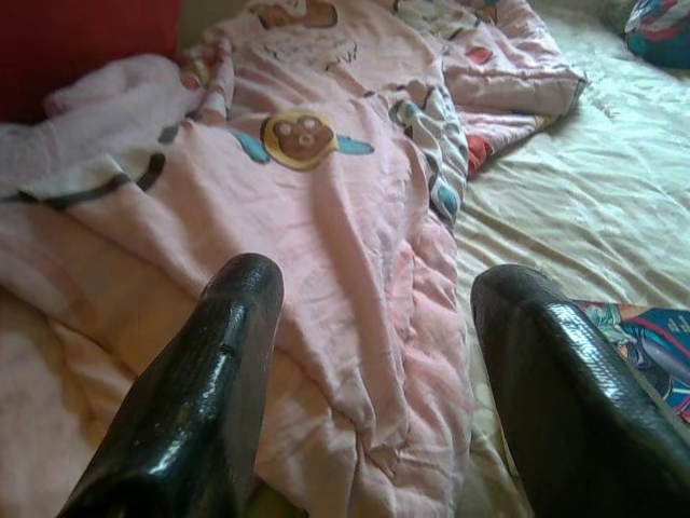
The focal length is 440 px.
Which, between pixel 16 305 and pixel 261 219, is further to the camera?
pixel 261 219

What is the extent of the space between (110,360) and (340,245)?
0.153 metres

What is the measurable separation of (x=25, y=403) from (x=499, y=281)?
0.230 metres

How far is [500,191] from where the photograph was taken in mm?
504

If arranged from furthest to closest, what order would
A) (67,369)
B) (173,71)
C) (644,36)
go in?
1. (644,36)
2. (173,71)
3. (67,369)

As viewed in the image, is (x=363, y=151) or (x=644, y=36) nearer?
(x=363, y=151)

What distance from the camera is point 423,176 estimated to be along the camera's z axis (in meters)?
0.409

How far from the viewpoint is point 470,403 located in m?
0.282

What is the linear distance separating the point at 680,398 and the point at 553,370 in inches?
13.28

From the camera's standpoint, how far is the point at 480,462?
27.1 centimetres

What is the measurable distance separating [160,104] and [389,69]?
38.2 centimetres

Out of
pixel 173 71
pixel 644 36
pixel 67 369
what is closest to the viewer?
pixel 67 369

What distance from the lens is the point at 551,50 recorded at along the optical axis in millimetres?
842

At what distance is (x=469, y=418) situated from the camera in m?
0.275

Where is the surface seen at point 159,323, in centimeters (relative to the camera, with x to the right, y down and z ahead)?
(-10.0, 3.4, 23.2)

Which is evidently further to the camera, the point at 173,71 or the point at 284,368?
the point at 173,71

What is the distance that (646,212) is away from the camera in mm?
531

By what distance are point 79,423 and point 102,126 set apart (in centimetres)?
22.6

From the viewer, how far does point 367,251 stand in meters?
0.302

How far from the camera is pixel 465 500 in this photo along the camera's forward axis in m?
0.261

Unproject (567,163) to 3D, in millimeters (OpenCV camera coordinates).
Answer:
(303, -131, 591)

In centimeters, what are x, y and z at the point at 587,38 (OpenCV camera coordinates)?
(62.3, -57.0, 111.3)

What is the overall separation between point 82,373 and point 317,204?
7.22 inches
